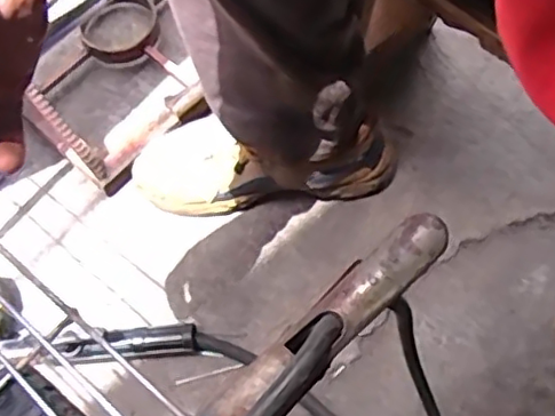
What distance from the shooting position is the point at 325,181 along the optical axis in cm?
72.8

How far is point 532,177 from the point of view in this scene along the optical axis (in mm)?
759

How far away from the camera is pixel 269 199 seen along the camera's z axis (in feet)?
2.533

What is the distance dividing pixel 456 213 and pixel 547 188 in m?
0.110

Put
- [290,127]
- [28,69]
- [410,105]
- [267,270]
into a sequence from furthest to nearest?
[410,105] > [267,270] > [290,127] > [28,69]

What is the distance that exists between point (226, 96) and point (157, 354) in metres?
0.271

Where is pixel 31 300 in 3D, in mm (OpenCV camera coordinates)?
(-274, 103, 768)

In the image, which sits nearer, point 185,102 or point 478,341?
point 478,341

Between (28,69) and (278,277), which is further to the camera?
(278,277)

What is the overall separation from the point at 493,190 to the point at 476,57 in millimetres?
185

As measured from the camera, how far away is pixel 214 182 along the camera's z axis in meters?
0.739

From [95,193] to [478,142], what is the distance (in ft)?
1.453

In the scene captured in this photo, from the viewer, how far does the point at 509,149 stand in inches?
30.50

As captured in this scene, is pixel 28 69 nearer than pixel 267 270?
Yes

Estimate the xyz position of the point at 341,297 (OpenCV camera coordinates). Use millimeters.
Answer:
(28, 40, 298)

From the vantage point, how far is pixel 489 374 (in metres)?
0.686

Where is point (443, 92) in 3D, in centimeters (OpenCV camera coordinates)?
(19.8, -13.8, 81.8)

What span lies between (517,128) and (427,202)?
0.147 m

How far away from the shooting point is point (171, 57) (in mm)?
875

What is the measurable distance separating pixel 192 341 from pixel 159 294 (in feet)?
0.332

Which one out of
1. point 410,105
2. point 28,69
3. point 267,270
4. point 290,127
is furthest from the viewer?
point 410,105

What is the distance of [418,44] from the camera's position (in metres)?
0.843

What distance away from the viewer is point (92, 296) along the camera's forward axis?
76.4 cm
